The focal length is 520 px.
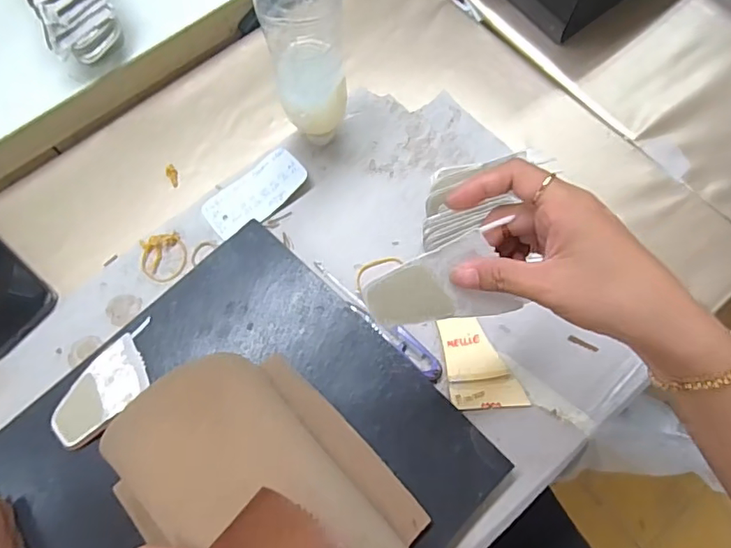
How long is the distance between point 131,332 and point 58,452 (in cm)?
10.7

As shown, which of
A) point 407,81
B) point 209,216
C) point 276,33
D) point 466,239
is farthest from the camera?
point 407,81

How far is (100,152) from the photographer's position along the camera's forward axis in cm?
53.2

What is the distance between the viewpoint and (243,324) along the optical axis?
0.44 metres

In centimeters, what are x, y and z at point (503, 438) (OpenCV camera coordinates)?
(11.2, 13.5, 42.8)

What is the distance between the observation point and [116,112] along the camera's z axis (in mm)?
557

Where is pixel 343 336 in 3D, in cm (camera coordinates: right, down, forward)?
(-1.9, 5.3, 44.1)

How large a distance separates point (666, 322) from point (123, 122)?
1.731 feet

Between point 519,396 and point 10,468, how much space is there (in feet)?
1.36

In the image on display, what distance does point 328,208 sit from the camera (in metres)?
0.50

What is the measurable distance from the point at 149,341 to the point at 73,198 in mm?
176

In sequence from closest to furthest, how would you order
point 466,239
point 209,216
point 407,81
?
point 466,239, point 209,216, point 407,81

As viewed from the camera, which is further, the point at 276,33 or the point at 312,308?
the point at 312,308

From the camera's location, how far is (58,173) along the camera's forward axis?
0.52 metres

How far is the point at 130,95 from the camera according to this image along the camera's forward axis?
1.822ft

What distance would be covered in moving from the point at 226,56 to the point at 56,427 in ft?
1.32

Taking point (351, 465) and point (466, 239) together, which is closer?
point (466, 239)

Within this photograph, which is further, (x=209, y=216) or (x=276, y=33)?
(x=209, y=216)

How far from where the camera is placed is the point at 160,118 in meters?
0.55

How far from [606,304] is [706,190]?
33.7cm

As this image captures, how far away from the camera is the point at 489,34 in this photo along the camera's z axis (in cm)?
57.5

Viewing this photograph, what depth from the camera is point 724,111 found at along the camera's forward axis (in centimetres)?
53.6

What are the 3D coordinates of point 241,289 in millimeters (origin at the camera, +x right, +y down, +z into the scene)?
(-108, 14, 453)
